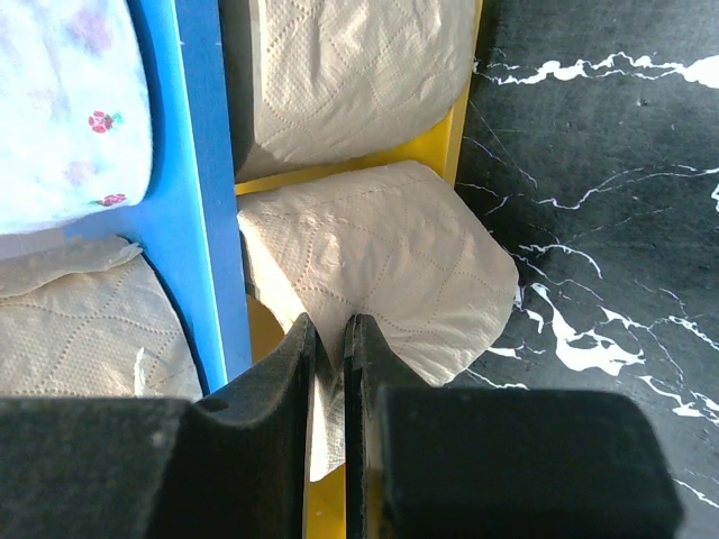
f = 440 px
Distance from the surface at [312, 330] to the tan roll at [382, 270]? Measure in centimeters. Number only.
4.4
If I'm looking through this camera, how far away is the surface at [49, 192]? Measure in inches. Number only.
4.7
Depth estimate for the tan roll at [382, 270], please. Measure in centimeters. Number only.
16.1
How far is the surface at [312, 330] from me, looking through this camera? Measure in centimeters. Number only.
12.7
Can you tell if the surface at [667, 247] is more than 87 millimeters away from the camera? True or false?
True.
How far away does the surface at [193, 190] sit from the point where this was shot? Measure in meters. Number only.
0.134
